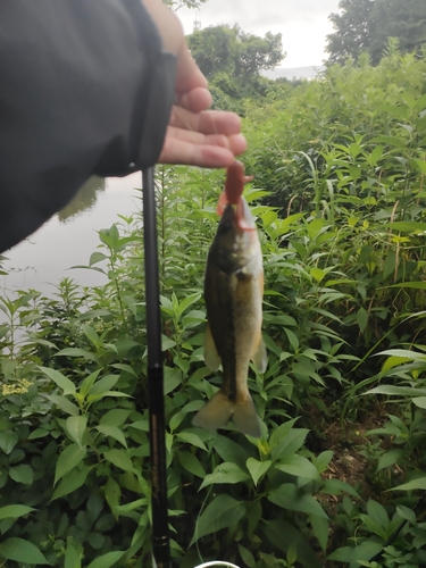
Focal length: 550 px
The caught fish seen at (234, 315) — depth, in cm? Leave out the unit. 51.4
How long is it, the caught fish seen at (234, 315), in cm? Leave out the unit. 24.6
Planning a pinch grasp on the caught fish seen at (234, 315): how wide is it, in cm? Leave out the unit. 5.1
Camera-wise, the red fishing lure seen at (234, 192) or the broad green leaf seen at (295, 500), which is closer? red fishing lure
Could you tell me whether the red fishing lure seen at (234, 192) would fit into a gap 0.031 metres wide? yes
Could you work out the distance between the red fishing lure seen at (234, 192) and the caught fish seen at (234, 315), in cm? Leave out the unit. 11.7
